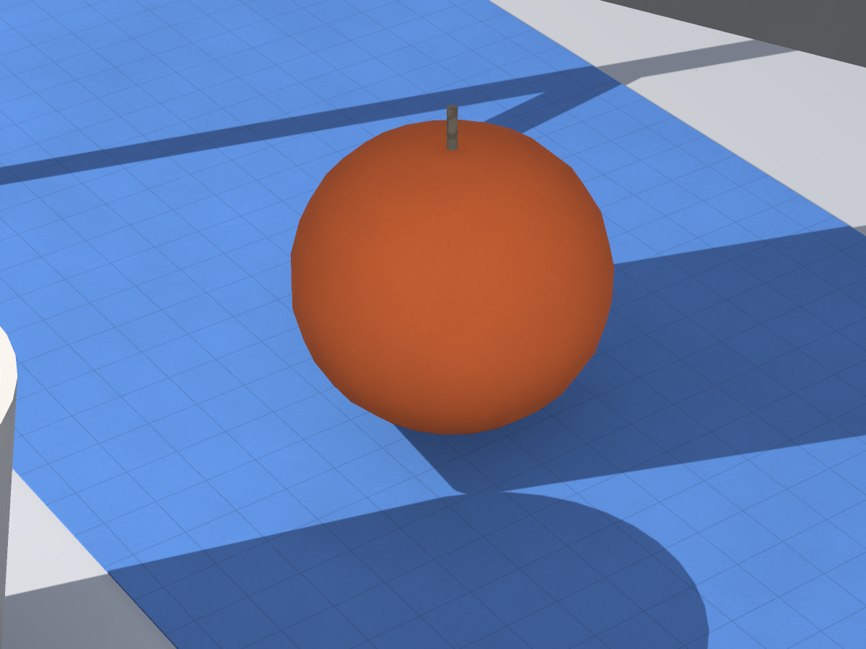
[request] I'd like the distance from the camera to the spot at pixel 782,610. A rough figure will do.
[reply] 50 cm.
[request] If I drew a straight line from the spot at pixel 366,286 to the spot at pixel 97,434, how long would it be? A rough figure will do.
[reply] 8 cm.
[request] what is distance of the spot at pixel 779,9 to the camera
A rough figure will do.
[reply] 102 cm.
